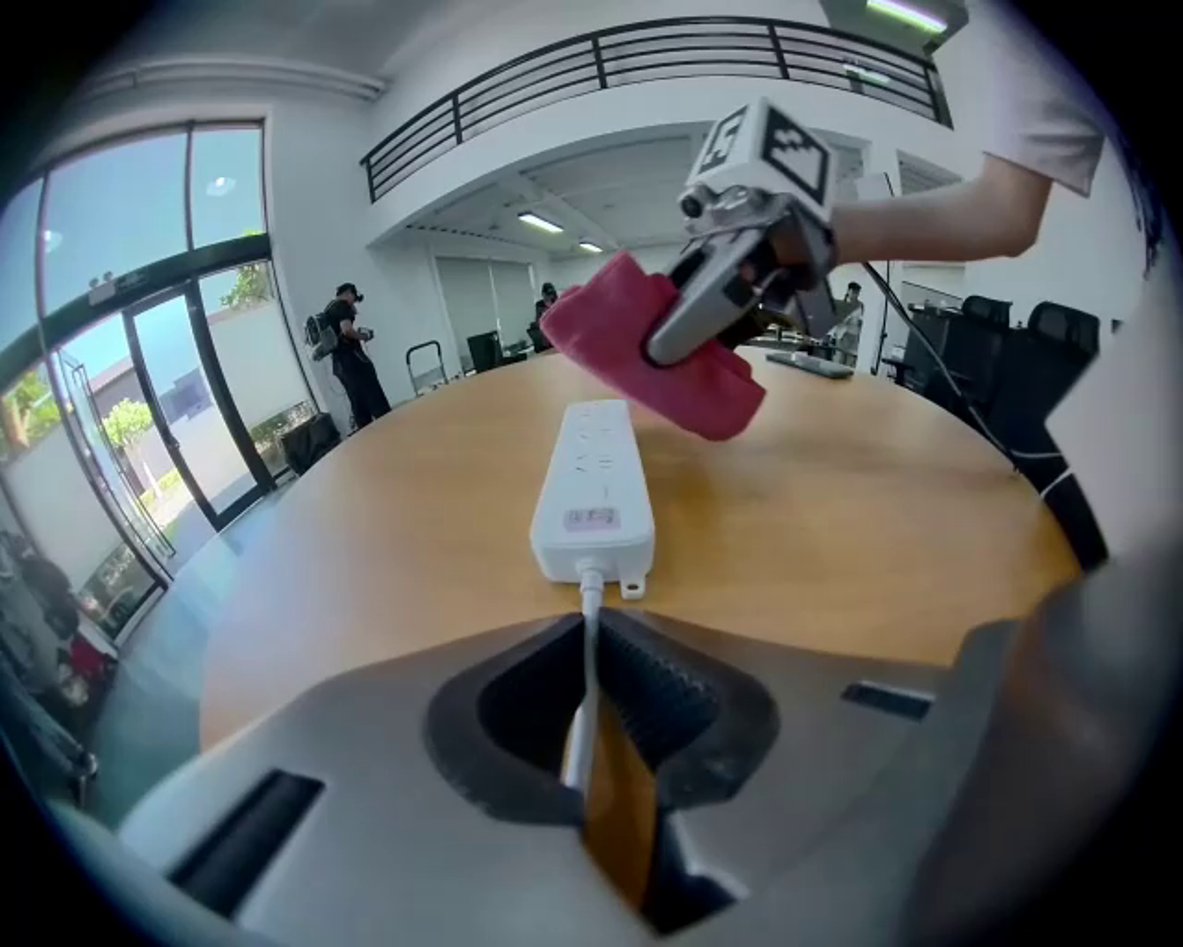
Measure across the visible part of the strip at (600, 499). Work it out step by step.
True size ~ 5.4 cm
Edge pixels: (538, 499), (649, 499)
Size in pixels = 649 - 538 = 111 px
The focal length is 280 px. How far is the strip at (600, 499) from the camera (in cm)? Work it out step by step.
Distance from the camera = focal length * true size / size in pixels = 280 * 5.4 / 111 = 13.6 cm
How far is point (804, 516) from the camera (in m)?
0.14
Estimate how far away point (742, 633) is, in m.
0.10
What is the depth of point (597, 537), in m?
0.12
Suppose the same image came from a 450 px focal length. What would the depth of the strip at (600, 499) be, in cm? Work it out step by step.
Distance from the camera = focal length * true size / size in pixels = 450 * 5.4 / 111 = 21.9 cm
